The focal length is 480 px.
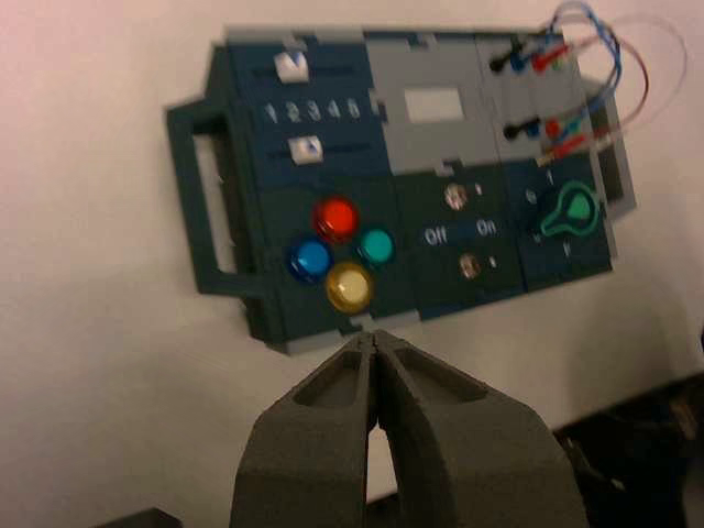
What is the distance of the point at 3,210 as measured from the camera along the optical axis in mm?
323

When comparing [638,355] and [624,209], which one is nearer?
[624,209]

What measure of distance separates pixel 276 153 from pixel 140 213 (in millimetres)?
125

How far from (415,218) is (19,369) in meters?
0.295

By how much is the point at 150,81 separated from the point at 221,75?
9.6cm

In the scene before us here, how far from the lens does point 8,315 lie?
32.0cm

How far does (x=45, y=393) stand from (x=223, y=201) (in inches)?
7.21

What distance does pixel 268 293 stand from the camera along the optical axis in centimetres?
30.1

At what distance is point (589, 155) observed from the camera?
414mm

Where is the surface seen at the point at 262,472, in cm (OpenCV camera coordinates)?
(-1.3, 3.1, 7.0)

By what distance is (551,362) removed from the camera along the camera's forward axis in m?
0.496

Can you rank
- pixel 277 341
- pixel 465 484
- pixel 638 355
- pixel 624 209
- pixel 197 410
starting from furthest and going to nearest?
pixel 638 355 → pixel 624 209 → pixel 197 410 → pixel 277 341 → pixel 465 484

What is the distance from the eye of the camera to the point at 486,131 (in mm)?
376

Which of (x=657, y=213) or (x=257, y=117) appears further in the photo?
(x=657, y=213)

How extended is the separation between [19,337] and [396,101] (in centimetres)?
31.3

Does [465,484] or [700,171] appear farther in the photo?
[700,171]

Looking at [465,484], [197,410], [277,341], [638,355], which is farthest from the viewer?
[638,355]

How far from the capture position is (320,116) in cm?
32.4

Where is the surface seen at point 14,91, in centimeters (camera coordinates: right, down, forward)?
(-23.8, -12.2, 32.9)

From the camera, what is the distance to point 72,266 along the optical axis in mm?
337

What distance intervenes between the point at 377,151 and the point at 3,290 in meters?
0.276

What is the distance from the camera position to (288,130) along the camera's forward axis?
314mm

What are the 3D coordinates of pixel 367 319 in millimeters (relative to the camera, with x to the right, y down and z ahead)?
(11, 38, 326)
